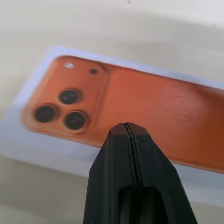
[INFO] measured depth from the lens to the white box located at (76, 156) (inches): 3.6
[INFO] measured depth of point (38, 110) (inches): 4.1
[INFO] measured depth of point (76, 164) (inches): 3.9
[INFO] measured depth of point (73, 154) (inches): 3.7
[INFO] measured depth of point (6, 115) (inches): 3.9
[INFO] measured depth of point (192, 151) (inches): 4.0
